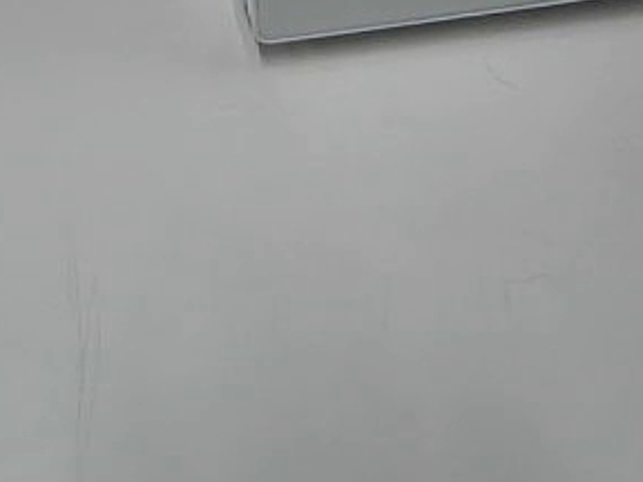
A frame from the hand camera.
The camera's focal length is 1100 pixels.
Distance of the point at <210, 242> from the lens? Report lengths in mm. Tell me briefly. The distance between the lens and the point at <210, 242> is 475 mm.
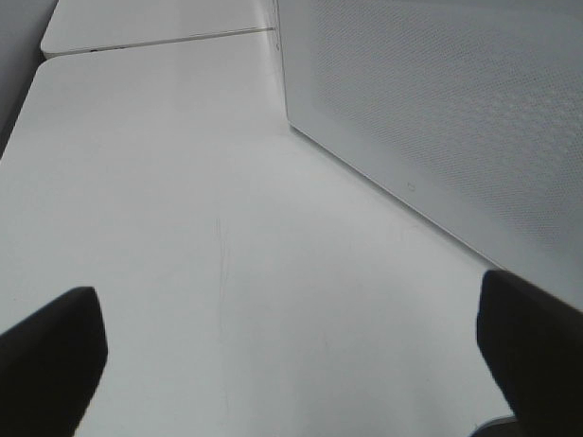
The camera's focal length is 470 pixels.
Distance of the point at <474, 162> from the lens? Report lengths in mm. Tell me briefly. The distance between the lens and the point at <474, 162> is 352 mm.
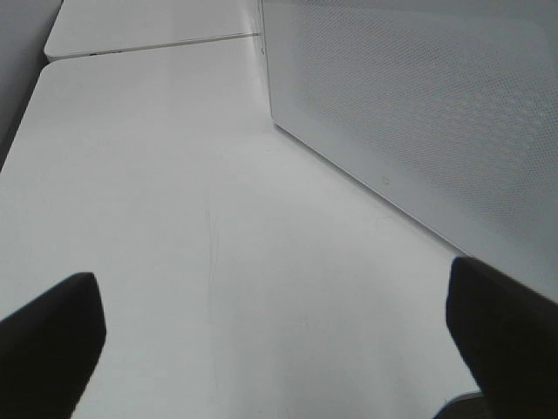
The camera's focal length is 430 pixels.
Distance of the point at <520, 333> from the lens? Report lengths in mm. Tell me briefly. The distance between the lens and the point at <520, 333> is 91 mm.
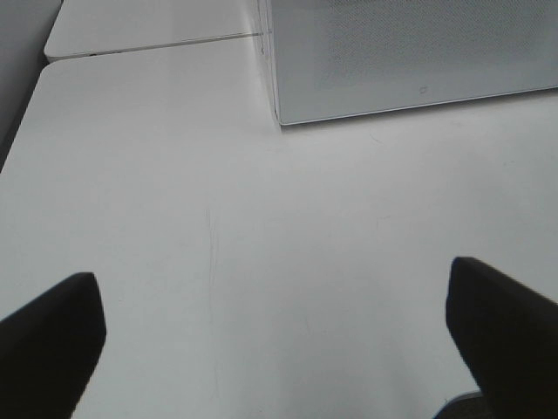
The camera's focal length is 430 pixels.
Distance of the point at <151, 231> from the lens? Report lengths in mm. Tell me briefly. The distance between the lens and the point at <151, 231> is 462 mm.
